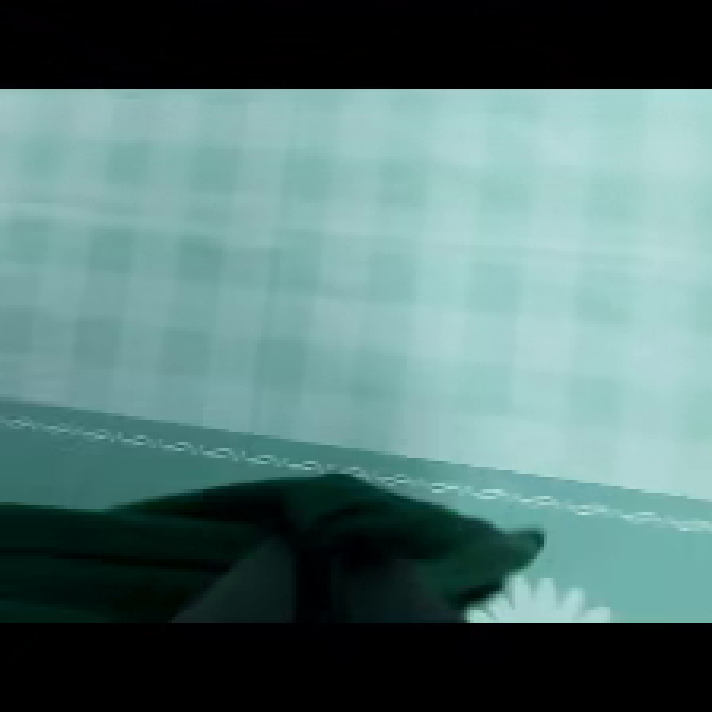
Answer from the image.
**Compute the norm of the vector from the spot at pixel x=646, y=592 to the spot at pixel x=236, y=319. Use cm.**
roughly 37.9 cm

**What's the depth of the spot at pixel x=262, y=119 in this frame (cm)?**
roughly 63.1 cm

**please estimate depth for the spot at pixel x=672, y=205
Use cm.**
roughly 57.1 cm

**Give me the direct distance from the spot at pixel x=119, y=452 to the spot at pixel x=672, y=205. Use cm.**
roughly 48.6 cm

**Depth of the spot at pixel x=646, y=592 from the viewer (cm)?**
roughly 53.4 cm

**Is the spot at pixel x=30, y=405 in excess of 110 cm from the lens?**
nope

